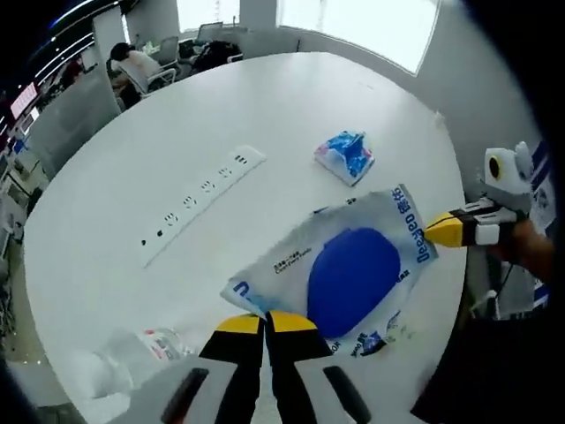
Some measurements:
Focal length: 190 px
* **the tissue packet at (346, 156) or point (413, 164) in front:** tissue packet at (346, 156)
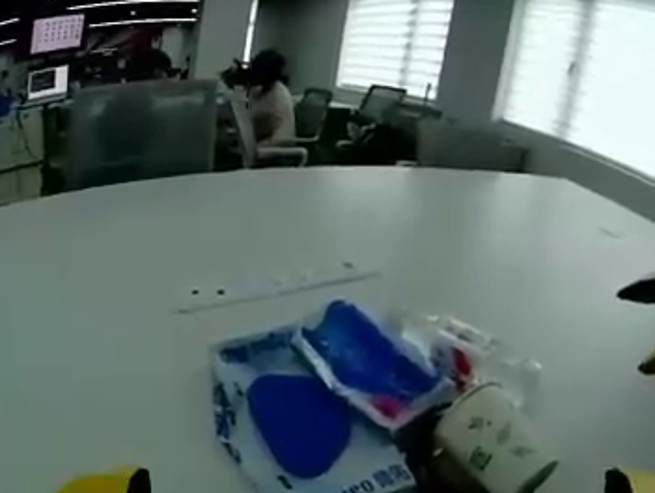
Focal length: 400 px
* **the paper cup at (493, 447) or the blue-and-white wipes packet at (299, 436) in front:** paper cup
